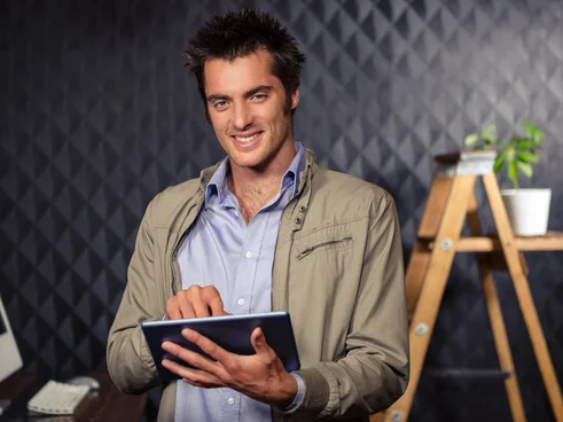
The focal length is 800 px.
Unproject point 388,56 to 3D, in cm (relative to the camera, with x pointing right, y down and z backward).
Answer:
(44, -63, -329)

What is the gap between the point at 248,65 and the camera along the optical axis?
156cm

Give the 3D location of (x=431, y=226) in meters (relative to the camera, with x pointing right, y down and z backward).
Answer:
(0.52, 0.05, -2.78)

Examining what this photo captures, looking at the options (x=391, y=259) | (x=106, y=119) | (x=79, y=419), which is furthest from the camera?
(x=106, y=119)

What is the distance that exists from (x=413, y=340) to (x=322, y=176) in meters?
1.08

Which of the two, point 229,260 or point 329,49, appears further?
point 329,49

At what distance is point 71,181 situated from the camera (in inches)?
129

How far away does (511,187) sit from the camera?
327 centimetres

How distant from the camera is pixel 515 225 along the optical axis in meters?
2.74

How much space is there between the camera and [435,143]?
3.29 metres

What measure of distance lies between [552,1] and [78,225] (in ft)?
7.04

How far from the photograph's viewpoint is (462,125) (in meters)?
3.30

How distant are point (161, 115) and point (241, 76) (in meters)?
1.77

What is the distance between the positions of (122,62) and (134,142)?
13.1 inches

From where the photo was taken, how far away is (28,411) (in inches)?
90.3

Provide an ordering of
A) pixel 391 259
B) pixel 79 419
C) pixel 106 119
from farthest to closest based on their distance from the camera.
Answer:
pixel 106 119 → pixel 79 419 → pixel 391 259

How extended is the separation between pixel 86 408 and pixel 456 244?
4.14 ft

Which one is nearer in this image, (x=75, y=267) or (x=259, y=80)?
(x=259, y=80)

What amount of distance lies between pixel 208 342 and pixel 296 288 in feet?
0.95

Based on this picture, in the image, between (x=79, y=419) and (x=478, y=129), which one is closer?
(x=79, y=419)

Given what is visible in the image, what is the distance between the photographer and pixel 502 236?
2.62 m

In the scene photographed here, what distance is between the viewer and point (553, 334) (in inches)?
130

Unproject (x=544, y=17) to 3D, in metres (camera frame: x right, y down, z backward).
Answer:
(1.07, -0.79, -3.31)
